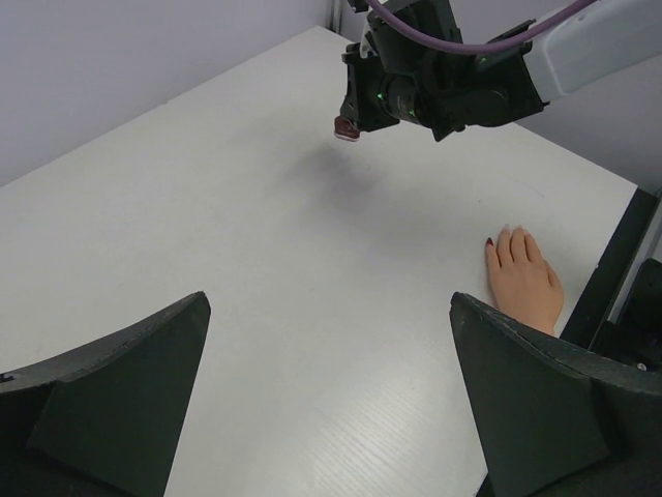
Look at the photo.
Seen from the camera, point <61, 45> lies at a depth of 53.1 cm.
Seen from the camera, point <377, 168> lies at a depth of 63.0 cm.
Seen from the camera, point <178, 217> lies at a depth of 54.9 cm.
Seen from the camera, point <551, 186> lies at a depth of 63.6 cm.
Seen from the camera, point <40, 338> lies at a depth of 44.3 cm.
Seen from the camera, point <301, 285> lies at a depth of 50.3 cm.
